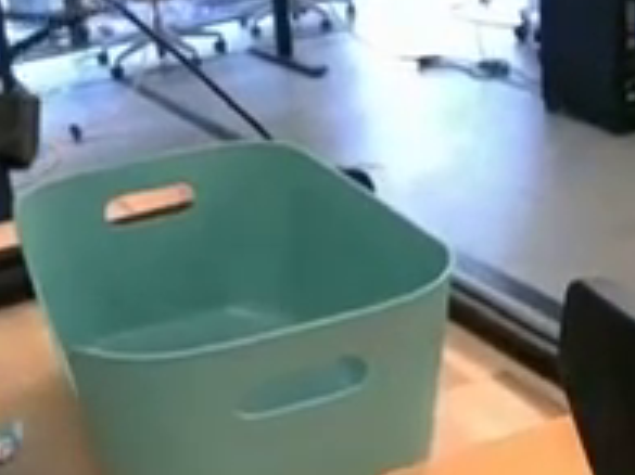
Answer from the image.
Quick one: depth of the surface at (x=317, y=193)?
66 centimeters
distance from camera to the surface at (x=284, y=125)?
430 centimeters
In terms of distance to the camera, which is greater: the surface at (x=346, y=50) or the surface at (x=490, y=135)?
The surface at (x=346, y=50)
